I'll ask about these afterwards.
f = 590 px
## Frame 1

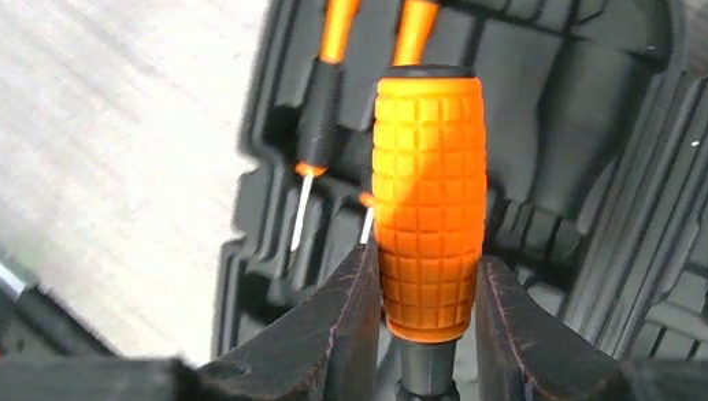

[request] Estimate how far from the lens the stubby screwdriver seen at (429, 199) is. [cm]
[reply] 12.8cm
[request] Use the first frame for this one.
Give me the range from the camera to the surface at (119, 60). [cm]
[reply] 31.0cm
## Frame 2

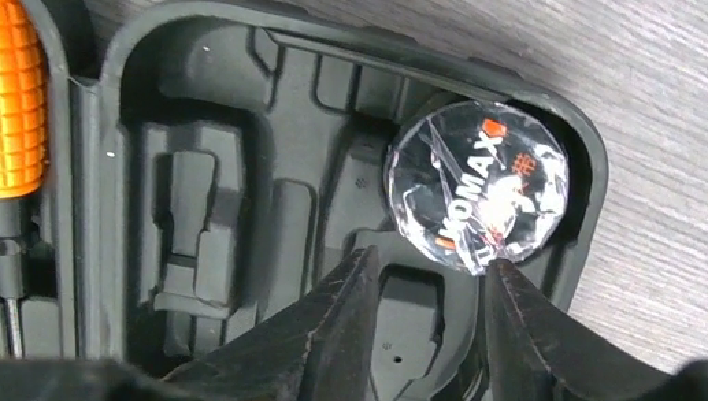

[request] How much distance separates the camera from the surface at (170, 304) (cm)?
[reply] 21.4cm
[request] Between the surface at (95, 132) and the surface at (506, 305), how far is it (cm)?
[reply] 12.7cm
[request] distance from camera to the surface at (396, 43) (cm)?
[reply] 15.2cm
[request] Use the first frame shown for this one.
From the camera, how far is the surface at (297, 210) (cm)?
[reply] 24.5cm
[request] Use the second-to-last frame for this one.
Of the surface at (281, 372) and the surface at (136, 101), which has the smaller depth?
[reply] the surface at (281, 372)
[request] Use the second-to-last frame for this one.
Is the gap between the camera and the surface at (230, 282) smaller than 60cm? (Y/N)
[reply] Y
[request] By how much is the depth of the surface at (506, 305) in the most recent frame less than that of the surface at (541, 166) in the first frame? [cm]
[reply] 9.8cm
